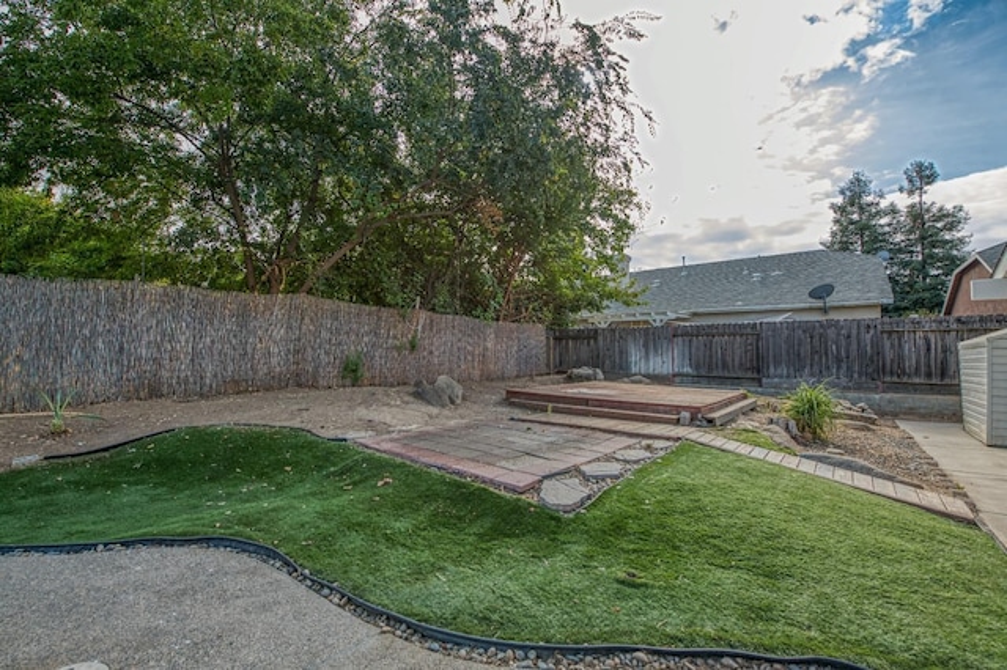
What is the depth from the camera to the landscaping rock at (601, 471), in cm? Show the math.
Edges: (579, 471), (623, 469)
Actual size across the view ≈ 32.6 cm
Apparent size = √((623 - 579)² + (471 - 469)²) = 44 px
Focal length ≈ 470 px
Distance = focal length · actual size / apparent size = 470 · 32.6 / 44 = 348.2 cm
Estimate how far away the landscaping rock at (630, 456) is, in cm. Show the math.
Edges: (611, 456), (653, 454)
Actual size across the view ≈ 35.7 cm
Apparent size = √((653 - 611)² + (456 - 454)²) = 42 px
Distance = focal length · actual size / apparent size = 470 · 35.7 / 42 = 399.5 cm
